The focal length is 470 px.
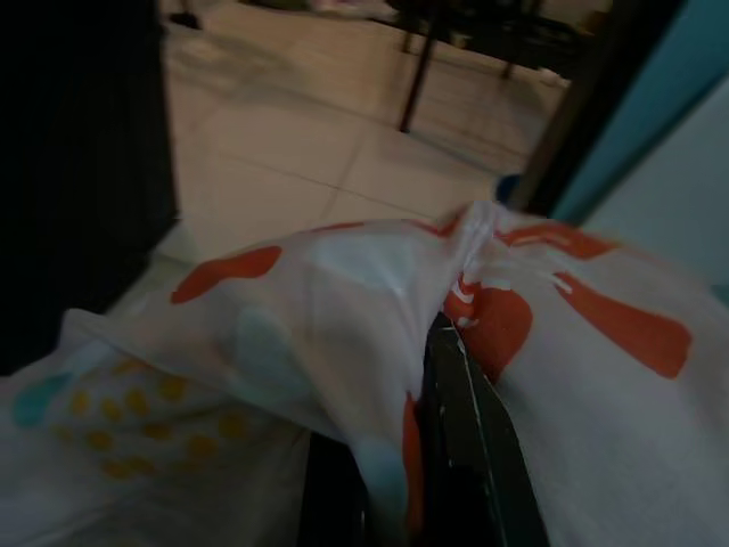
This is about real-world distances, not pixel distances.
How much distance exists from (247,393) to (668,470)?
0.071 metres

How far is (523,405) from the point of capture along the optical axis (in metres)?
0.083

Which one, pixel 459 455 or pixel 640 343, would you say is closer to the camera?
pixel 459 455

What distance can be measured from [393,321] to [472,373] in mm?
16

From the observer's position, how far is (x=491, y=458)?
0.065m

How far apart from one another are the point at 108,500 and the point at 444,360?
85 millimetres

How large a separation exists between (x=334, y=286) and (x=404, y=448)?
0.098 feet

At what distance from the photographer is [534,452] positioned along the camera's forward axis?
0.078m

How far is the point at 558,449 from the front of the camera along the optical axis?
0.255 feet

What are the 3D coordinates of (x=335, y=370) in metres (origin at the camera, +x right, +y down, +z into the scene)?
(-0.005, 0.015, 0.070)

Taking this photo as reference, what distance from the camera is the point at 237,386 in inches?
3.09

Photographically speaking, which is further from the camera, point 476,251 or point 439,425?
point 476,251

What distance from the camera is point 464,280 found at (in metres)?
0.111

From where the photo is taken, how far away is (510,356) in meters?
0.090

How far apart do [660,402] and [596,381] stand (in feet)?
0.039

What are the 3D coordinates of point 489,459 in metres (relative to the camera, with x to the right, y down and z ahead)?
(0.017, 0.026, 0.065)

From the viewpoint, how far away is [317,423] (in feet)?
0.230

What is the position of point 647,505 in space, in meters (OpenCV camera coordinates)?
(0.045, 0.037, 0.073)

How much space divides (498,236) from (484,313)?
39 mm

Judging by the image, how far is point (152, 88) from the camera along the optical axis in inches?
37.20

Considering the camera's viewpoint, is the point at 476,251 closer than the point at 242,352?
No
